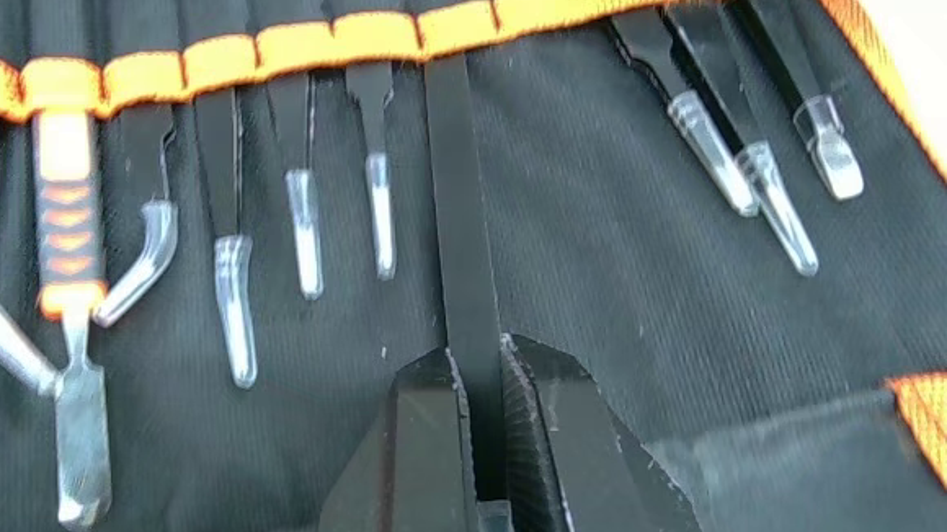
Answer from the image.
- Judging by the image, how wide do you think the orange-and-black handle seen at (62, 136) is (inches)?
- roughly 0.4 inches
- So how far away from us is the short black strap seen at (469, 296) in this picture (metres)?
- roughly 0.110 metres
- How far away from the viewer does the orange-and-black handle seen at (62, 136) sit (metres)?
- roughly 0.122 metres
